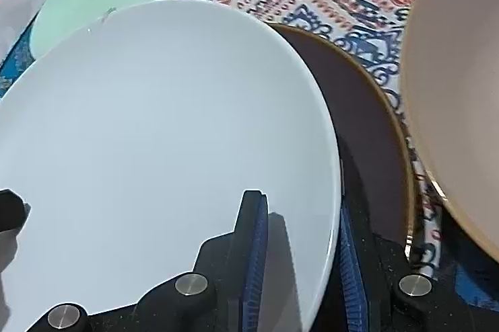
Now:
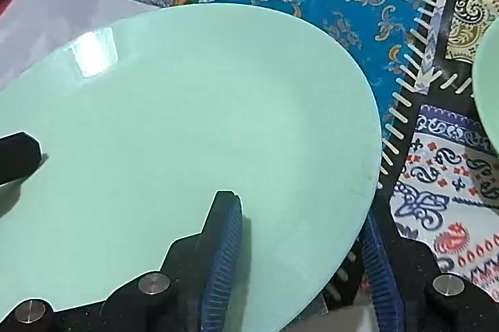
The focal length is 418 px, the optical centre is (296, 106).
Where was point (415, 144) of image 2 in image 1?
out of view
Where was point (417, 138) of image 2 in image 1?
out of view
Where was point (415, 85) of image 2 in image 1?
out of view
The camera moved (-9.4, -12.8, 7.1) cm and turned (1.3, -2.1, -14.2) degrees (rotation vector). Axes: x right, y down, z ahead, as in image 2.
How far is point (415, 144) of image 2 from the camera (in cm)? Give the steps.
Same point in image 1: out of view, so can't triangulate
Depth ≈ 22.4 cm
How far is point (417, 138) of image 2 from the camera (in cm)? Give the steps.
Same point in image 1: out of view, so can't triangulate
Depth ≈ 22.6 cm
